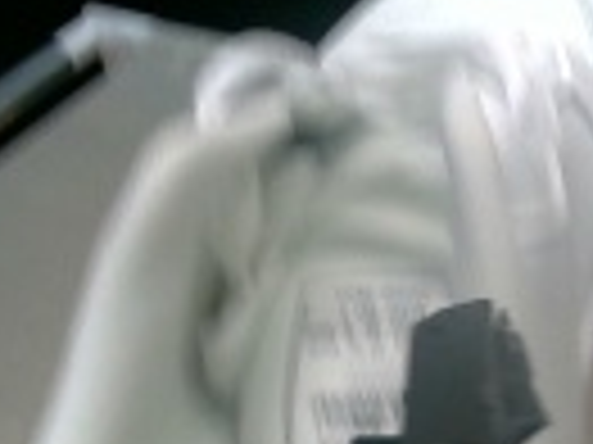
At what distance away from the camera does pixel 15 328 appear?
0.969ft

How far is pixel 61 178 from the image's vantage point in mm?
350

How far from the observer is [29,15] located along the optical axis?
4.309 ft

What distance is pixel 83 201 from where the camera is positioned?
33.6 centimetres
